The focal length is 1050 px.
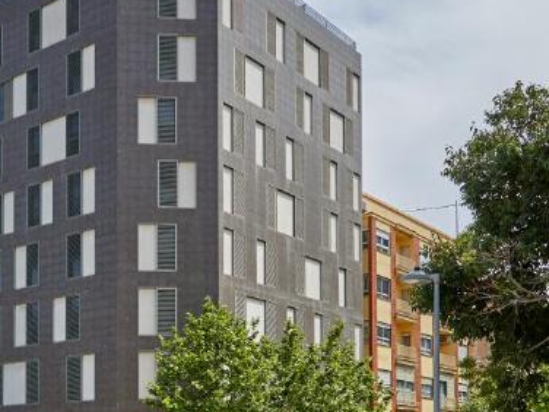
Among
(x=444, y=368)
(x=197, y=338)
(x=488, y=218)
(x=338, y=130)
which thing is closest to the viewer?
(x=488, y=218)

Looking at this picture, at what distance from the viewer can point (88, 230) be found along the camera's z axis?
1974 inches

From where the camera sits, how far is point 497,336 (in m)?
20.8

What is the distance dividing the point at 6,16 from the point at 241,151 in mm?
15518

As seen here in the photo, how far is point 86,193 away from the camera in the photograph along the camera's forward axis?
166 ft

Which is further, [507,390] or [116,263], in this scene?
[116,263]

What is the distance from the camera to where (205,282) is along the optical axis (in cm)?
4900

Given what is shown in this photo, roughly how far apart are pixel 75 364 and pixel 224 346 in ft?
36.8

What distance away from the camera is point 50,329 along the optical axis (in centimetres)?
5111

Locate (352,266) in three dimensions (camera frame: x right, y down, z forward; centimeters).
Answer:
(448, 354, 6141)

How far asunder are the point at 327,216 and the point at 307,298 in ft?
18.2

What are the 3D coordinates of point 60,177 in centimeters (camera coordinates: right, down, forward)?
(-1072, -145, 5197)

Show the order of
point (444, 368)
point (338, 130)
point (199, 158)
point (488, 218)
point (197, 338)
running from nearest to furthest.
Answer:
point (488, 218) → point (197, 338) → point (199, 158) → point (338, 130) → point (444, 368)

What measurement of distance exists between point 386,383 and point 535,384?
45.2 metres

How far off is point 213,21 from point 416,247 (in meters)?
27.3

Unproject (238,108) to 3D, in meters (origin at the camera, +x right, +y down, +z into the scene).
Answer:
(-1.82, -4.80, 52.40)

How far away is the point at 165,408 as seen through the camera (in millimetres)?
40861

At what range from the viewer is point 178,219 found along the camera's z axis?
49628 millimetres

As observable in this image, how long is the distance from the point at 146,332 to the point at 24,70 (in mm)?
16167

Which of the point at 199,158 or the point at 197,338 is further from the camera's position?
the point at 199,158

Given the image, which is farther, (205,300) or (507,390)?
(205,300)

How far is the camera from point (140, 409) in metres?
47.8

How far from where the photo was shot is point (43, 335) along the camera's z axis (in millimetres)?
51335
